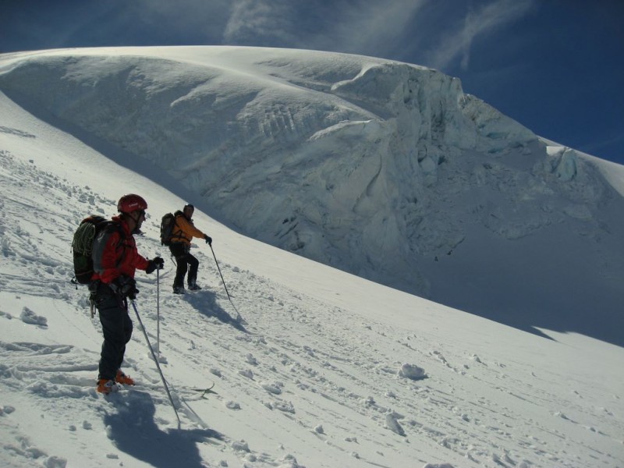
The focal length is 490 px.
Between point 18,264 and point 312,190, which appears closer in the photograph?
point 18,264

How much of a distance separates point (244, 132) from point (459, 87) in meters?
18.8

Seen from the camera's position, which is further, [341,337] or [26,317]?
[341,337]

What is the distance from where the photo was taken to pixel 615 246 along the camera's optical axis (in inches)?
1217

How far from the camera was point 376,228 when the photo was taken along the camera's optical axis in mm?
24094

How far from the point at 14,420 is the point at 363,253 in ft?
67.2

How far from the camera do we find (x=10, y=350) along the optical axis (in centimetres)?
396

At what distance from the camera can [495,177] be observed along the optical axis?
109ft

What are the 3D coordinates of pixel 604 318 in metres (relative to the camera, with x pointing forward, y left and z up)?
(25.55, -15.18, -4.40)

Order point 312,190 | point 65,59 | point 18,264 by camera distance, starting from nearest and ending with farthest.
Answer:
point 18,264, point 312,190, point 65,59

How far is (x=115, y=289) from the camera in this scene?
12.7 ft

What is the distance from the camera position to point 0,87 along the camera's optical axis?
2462cm

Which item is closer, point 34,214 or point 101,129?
point 34,214

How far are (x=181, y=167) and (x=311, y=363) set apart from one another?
17964 millimetres

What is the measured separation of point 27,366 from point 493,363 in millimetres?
7971

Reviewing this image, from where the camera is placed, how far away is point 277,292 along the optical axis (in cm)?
984

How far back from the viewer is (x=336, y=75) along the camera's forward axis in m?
29.6

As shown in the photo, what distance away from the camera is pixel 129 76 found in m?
26.4

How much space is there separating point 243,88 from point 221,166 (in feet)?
18.5

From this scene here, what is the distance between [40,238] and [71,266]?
1.33m

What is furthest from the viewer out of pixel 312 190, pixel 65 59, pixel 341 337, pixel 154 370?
pixel 65 59

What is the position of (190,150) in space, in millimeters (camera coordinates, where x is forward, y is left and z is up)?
(23156, 5712, 3949)

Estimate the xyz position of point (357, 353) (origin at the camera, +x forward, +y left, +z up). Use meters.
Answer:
(7.46, -0.69, -1.82)
